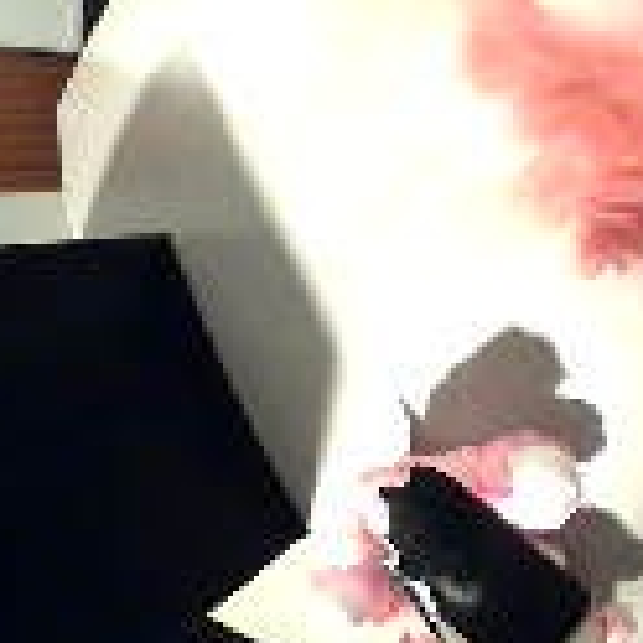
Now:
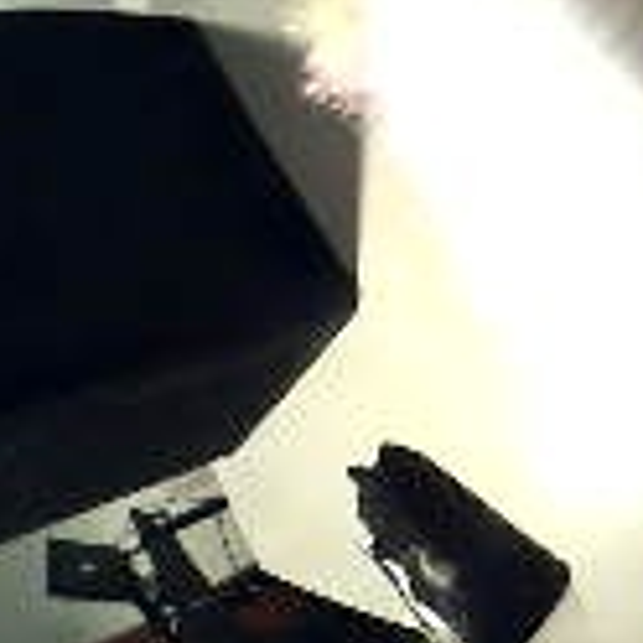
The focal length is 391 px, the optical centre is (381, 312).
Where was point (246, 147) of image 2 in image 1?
[230, 426]
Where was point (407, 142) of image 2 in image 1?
[338, 486]
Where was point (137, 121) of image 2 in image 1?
[158, 426]
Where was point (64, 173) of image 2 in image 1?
[132, 496]
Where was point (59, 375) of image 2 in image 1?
[179, 622]
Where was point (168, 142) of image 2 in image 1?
[183, 443]
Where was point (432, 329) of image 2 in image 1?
[344, 561]
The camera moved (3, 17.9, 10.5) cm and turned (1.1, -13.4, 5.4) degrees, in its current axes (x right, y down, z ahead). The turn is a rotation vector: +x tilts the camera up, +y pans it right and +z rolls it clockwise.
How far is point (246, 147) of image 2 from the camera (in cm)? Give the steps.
Match in image 1: (230, 426)
Lens distortion: too large to triangulate
Depth ~ 18.1 cm
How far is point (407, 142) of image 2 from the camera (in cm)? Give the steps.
Match in image 1: (338, 486)
Lens distortion: too large to triangulate
Depth ~ 13.3 cm
